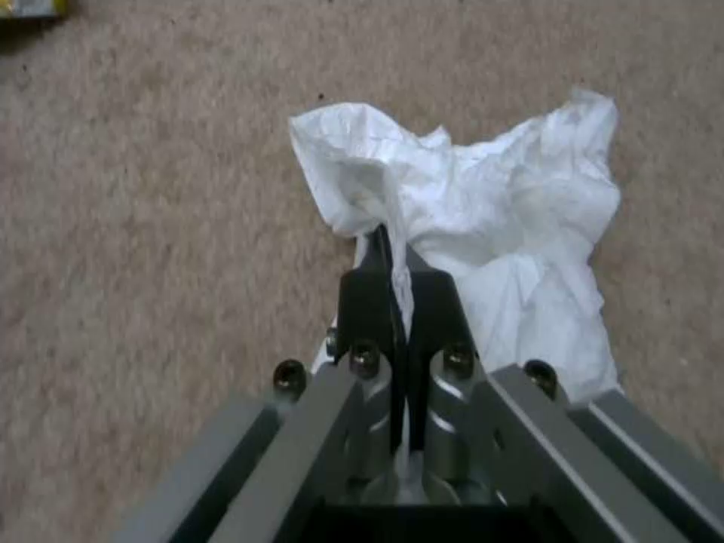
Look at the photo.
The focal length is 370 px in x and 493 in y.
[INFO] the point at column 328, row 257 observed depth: 0.13 meters
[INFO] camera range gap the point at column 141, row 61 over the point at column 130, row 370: 0.04 meters
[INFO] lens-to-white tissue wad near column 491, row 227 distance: 0.13 meters
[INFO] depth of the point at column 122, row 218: 0.12 meters
